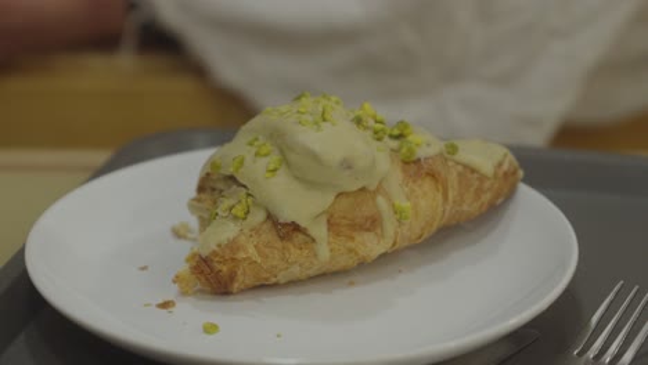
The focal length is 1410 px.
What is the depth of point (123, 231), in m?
0.600
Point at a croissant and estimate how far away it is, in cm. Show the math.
Position in the image: (345, 209)
Edges: (201, 226), (511, 156)
Apparent size = sqrt((511 - 201)^2 + (226 - 156)^2) = 318 px
True size ≈ 12.6 cm
Depth = focal length * true size / apparent size = 1410 * 12.6 / 318 = 55.9 cm
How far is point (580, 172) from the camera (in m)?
0.683
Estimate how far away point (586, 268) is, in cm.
58.8
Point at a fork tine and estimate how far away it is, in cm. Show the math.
Position in the image: (611, 325)
Edges: (590, 357), (637, 286)
Apparent size = sqrt((637 - 590)^2 + (357 - 286)^2) = 85 px
True size ≈ 3.1 cm
Depth = focal length * true size / apparent size = 1410 * 3.1 / 85 = 51.4 cm
